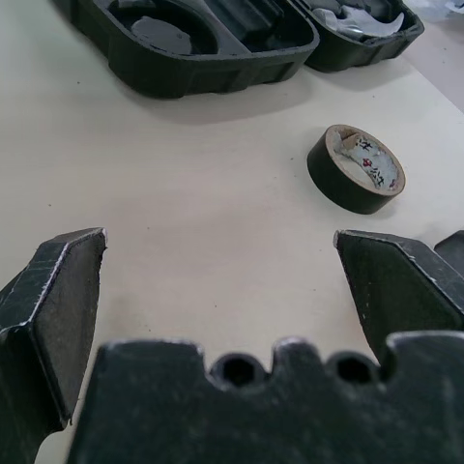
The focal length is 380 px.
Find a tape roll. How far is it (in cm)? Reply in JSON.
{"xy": [354, 169], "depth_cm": 21.9}
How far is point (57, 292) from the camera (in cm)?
6.7
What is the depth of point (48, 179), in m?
0.153
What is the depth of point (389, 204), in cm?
22.2
